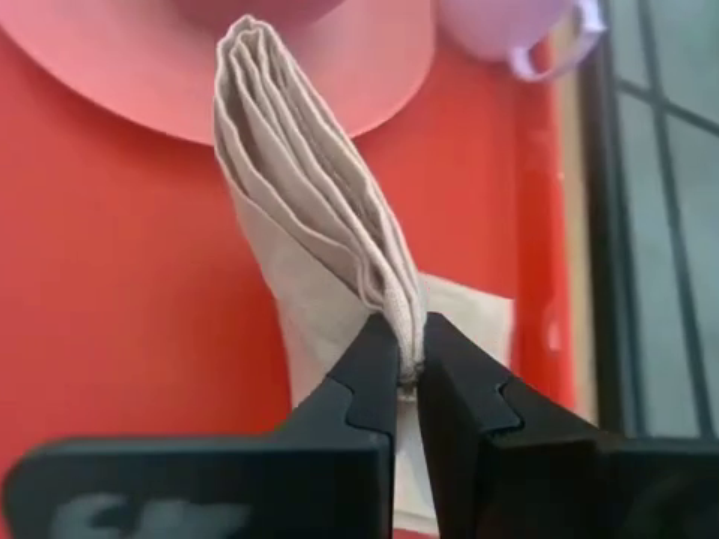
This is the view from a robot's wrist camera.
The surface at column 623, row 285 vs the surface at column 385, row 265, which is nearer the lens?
The surface at column 385, row 265.
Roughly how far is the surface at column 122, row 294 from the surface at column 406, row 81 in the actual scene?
About 0.194 m.
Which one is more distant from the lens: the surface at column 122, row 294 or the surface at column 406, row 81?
The surface at column 406, row 81.
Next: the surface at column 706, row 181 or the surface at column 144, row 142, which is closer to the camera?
The surface at column 144, row 142.
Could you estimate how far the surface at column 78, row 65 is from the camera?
About 0.220 m.
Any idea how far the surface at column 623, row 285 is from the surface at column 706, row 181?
About 2.346 m.
